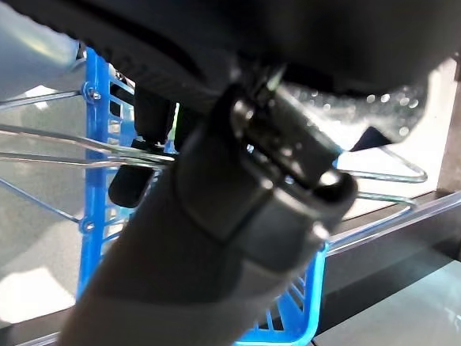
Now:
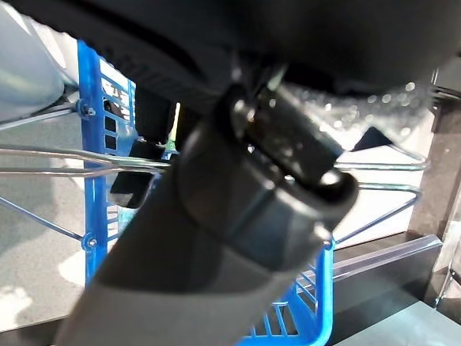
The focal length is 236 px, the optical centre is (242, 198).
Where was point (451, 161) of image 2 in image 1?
out of view
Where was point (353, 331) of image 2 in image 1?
[385, 293]
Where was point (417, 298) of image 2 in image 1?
[451, 258]
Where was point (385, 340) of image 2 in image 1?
[420, 299]
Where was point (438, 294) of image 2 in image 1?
out of view
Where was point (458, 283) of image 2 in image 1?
out of view
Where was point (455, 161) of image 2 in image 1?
out of view
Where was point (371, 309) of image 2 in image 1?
[402, 271]
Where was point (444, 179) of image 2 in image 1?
out of view
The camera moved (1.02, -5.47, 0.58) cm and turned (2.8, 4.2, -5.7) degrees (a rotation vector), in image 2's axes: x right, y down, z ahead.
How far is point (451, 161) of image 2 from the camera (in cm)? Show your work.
Match in image 1: out of view, so can't triangulate
Estimated depth: about 95.5 cm
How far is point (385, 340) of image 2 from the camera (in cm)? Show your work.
Match in image 1: (420, 299)
Lens distortion: small
Corrected for the turn = (420, 299) rotated by (-2.8, -4.2, 5.7) degrees = (387, 324)
Disparity in y = 324 - 340 = -16 px
Pixels from centre = 324 - 198 = 126 px
Depth = (focal length * move down - pixels from centre * move ahead) / disparity = (236 * (-5.47) - 126 * 0.58) / (-16) = (-1290.92 - 73.08) / (-16) = -1364 / (-16) = 85.2 cm
